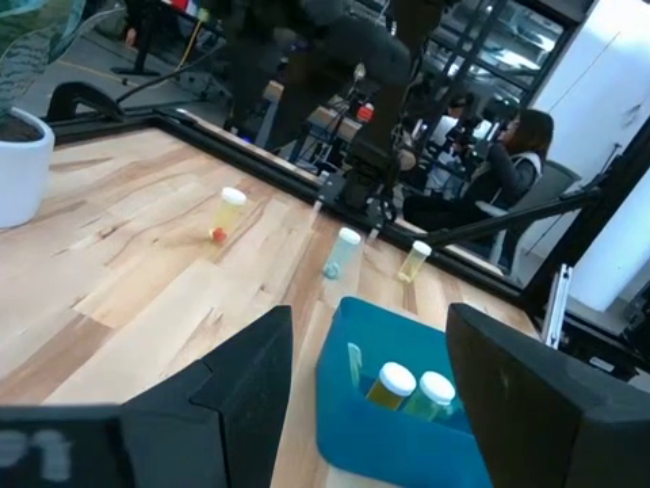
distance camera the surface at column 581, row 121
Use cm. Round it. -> roughly 352 cm
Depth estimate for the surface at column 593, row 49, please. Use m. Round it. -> roughly 3.39 m
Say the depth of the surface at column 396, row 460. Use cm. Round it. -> roughly 31 cm
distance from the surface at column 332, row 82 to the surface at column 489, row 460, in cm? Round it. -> roughly 29 cm
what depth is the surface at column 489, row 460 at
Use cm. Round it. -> roughly 8 cm
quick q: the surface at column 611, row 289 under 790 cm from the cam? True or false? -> true
